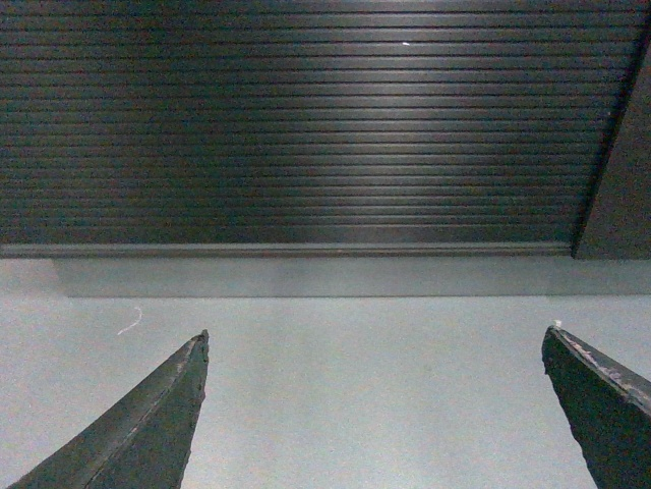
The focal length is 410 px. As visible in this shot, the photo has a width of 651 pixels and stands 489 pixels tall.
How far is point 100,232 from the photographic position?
88.7 cm

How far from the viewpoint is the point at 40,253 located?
933mm

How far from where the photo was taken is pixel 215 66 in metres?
0.706

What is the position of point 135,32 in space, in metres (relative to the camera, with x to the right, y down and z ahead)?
(-0.333, -0.367, 0.675)

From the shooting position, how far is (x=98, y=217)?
2.845 ft

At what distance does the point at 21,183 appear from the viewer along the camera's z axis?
831 mm

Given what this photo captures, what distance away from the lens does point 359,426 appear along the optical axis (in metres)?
0.736

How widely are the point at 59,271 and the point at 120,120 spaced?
515 mm

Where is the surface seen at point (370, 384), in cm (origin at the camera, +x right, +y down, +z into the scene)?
(7.3, 27.0, 83.2)

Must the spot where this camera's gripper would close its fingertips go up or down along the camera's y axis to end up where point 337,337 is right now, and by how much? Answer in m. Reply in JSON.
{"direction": "down", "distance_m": 0.177}

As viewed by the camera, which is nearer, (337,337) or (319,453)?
(319,453)

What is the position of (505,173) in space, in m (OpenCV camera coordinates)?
(0.334, -0.155, 0.801)

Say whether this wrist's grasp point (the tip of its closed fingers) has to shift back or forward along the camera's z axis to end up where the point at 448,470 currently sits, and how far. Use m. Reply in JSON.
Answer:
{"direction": "forward", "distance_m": 0.556}

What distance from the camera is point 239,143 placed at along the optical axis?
0.778 meters

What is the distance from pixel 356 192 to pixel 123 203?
1.598 feet

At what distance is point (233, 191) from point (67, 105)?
33.1 cm

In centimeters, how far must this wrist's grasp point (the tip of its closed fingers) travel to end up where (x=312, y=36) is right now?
70.5

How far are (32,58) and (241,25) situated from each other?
0.371m

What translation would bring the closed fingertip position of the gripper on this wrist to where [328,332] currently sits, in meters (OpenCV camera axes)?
(-0.026, 0.170, 0.881)

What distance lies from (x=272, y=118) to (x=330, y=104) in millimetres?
110

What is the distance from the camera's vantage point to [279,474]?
65.0 centimetres

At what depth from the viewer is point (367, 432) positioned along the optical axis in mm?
722

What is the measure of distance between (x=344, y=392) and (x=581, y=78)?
28.44 inches
